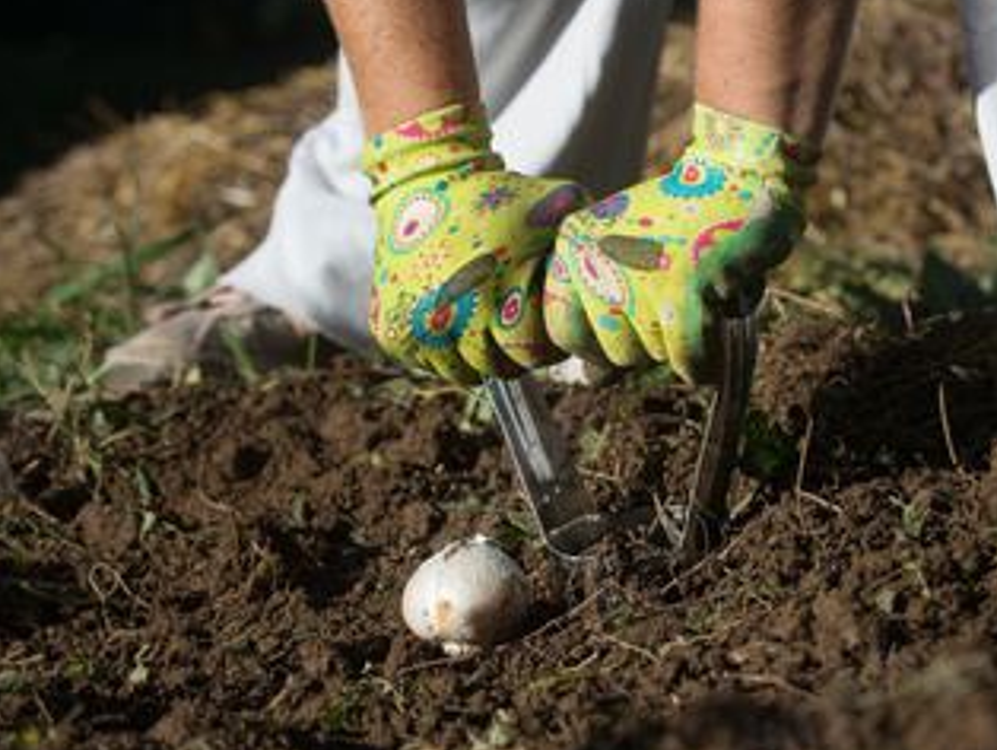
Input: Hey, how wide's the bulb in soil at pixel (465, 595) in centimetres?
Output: 6.1
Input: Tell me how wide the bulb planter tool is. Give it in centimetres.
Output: 11.7
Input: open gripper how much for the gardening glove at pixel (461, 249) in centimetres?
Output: 10.6
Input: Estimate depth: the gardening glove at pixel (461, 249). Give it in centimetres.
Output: 105.0
